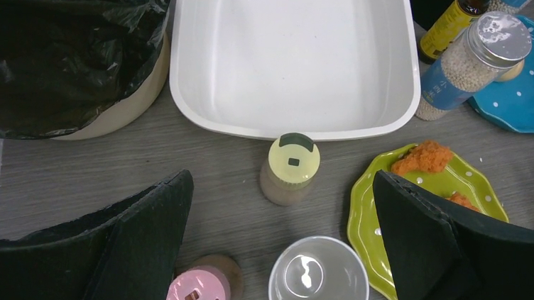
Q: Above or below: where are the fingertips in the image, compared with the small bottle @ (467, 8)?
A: Below
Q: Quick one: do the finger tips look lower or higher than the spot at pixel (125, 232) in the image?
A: Higher
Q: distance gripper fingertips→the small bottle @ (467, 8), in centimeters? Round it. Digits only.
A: 34
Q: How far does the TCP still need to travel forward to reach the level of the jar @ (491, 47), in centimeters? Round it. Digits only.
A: 16
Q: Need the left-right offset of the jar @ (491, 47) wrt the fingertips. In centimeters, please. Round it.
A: 19 right
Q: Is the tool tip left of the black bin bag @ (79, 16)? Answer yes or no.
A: No
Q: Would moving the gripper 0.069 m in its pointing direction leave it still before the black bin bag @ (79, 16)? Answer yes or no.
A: Yes
